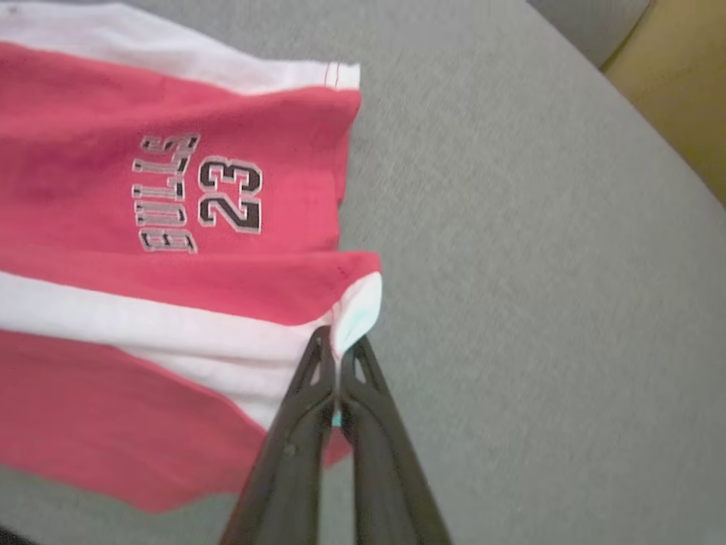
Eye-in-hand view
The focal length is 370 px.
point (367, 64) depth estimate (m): 0.25
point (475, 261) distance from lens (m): 0.26
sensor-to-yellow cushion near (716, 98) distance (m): 0.35
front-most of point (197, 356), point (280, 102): point (197, 356)
